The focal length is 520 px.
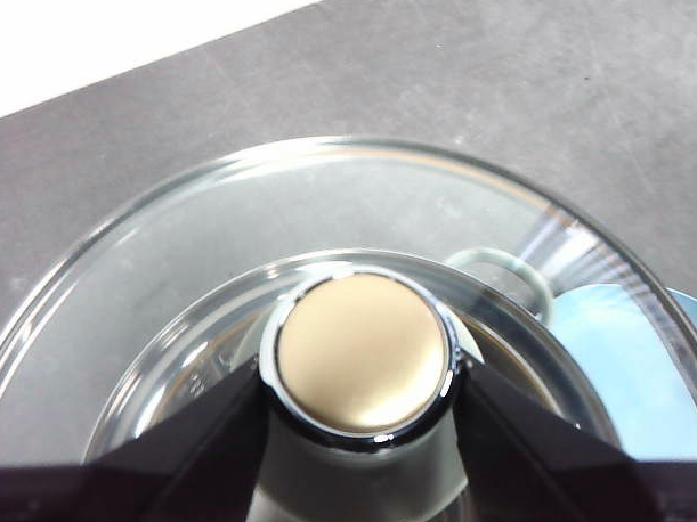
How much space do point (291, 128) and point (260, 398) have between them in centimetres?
44.6

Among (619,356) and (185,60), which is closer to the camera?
(619,356)

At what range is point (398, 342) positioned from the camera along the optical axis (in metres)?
0.103

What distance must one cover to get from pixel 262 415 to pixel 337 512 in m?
0.025

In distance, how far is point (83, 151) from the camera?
504 mm

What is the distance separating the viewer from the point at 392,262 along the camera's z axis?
0.279 metres

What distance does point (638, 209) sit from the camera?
473 millimetres

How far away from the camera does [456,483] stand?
0.387ft

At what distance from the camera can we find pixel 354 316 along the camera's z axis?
0.107 metres

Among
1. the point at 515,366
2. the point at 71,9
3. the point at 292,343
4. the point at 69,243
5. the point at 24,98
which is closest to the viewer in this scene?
the point at 292,343

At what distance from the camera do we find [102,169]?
0.491 metres

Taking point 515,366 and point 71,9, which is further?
point 71,9

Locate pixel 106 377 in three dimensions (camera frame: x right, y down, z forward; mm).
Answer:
(-176, 85, 384)

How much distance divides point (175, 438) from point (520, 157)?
48.2 cm

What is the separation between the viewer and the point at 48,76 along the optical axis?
0.528 m

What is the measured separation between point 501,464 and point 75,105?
573 mm

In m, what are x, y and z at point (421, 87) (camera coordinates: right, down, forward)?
(0.079, -0.189, 0.560)

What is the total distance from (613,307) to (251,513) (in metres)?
0.351

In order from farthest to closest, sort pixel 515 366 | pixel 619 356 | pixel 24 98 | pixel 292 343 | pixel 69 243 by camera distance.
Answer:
pixel 24 98, pixel 69 243, pixel 619 356, pixel 515 366, pixel 292 343

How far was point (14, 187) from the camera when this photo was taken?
48.0cm

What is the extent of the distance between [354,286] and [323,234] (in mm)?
343

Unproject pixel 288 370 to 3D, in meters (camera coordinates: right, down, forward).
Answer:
(-0.012, 0.021, 0.099)

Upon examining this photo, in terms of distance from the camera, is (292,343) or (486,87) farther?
(486,87)
